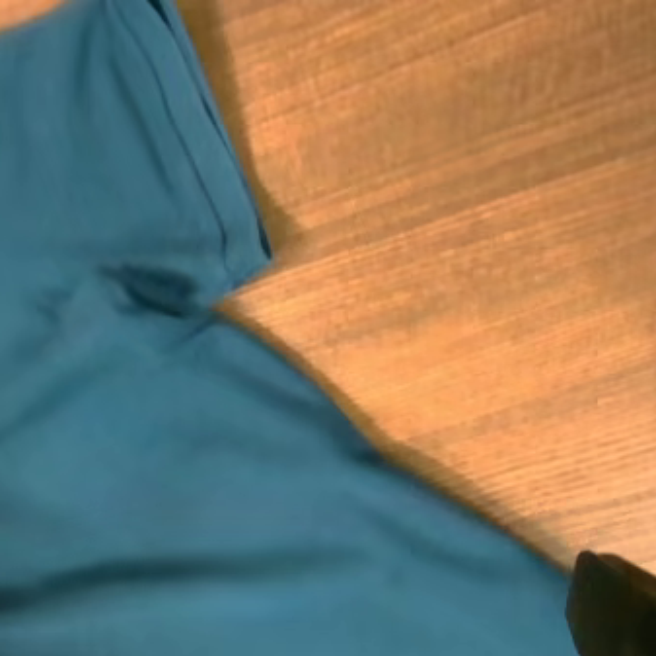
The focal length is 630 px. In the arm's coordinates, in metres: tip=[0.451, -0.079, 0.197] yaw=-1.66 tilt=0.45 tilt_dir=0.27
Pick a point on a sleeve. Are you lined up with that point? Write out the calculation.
Sleeve: pixel (34, 145)
Where the gripper would land: (357, 421)
Error right in the image ≈ -0.168 m
Error up in the image ≈ 0.139 m
Image right, in the arm's axes = (cos(yaw), sin(yaw)) = (cos(-1.66), sin(-1.66)) = (-0.089, -0.996)
Image up, in the arm's axes = (-sin(yaw), cos(yaw)) = (0.996, -0.089)
Move = error right * image right + error up * image up = -0.168 * (-0.089, -0.996) + 0.139 * (0.996, -0.089) = (0.153, 0.155) m
Goal = tip + move = (0.451, -0.079) + (0.153, 0.155) = (0.604, 0.076) m
Distance to move = sqrt(0.153^2 + 0.155^2) = 0.218 m
Lined up (within 0.02 m)? 0.218 >= 0.02, so no
